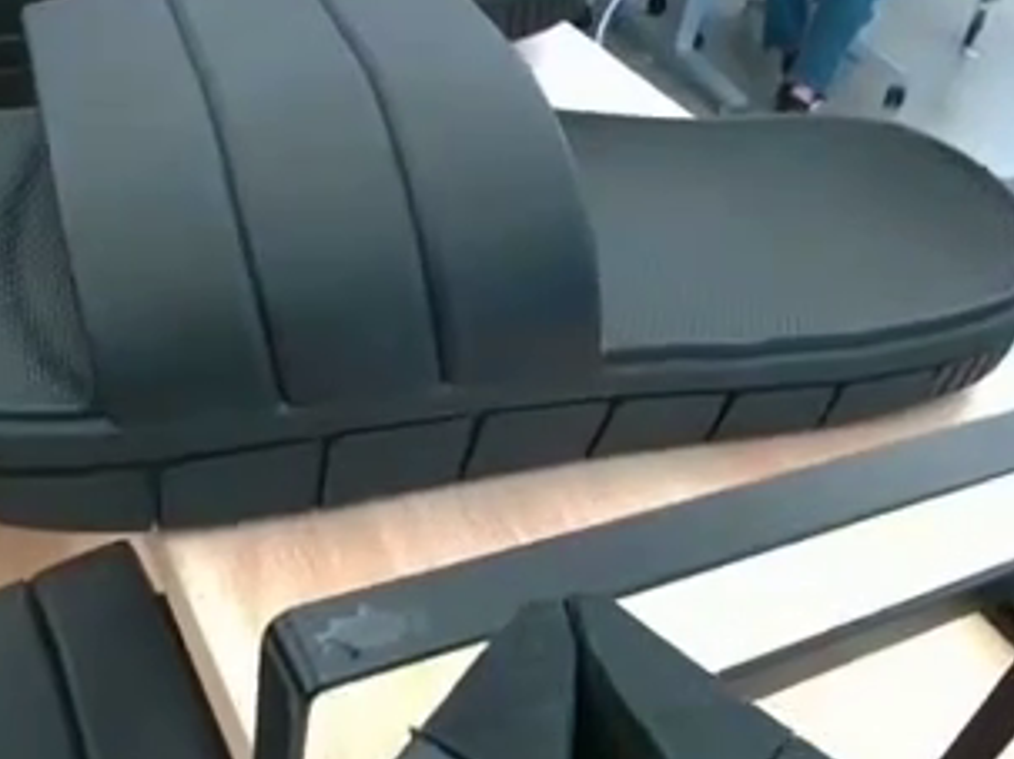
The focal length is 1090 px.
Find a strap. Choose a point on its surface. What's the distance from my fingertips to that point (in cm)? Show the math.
Where the fingertips would meet: at (562, 638), depth: about 10.9 cm
Strap: at (329, 235), depth: about 14.5 cm
Forward = object depth - fingertip depth = 14.5 - 10.9 = 3.6 cm
Right of the fingertips: about -2.8 cm
Down from the fingertips: about -4.8 cm
Straight-line distance = sqrt(forward^2 + right^2 + down^2) = sqrt(3.6^2 + (-2.8)^2 + (-4.8)^2) = 6.6 cm
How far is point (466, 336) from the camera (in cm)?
15.4
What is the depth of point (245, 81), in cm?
15.1
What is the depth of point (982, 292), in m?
0.203
